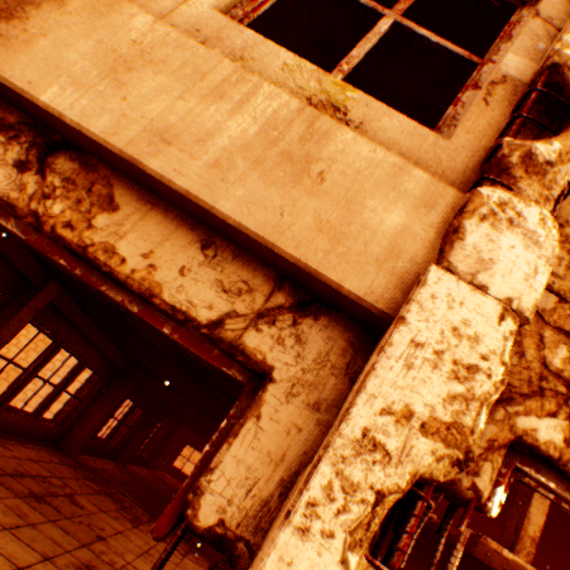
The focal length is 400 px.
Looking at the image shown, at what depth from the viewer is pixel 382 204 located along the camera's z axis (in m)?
1.60

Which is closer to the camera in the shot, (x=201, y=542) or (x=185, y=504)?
(x=185, y=504)

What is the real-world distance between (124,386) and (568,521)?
1270 cm

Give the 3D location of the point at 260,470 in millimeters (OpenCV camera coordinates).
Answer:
(-75, 594, 1235)

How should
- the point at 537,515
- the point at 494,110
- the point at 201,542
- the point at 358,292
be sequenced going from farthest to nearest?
the point at 201,542 → the point at 537,515 → the point at 494,110 → the point at 358,292

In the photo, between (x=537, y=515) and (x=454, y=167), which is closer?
(x=454, y=167)

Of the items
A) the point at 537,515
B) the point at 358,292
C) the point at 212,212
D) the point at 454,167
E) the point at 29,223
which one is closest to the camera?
the point at 358,292

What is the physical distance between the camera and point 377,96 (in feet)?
15.0

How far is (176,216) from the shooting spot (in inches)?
64.7

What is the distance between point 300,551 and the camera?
3.15 ft

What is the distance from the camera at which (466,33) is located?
3.65 metres

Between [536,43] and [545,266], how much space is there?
5.51 ft

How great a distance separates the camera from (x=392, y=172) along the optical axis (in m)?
1.68

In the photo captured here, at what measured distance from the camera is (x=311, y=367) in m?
1.41

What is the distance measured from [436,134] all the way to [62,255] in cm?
172

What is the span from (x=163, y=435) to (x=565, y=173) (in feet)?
67.0

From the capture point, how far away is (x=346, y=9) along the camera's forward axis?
411 centimetres

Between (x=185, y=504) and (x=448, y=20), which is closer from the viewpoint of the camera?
(x=185, y=504)

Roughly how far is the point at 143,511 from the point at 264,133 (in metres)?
10.2

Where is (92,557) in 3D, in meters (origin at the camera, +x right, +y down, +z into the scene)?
(-2.42, 3.46, 4.87)

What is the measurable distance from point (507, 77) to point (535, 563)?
60.2 feet

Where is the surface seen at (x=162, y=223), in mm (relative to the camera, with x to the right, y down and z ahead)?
(-473, -231, 1623)

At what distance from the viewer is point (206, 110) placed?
1.72 meters
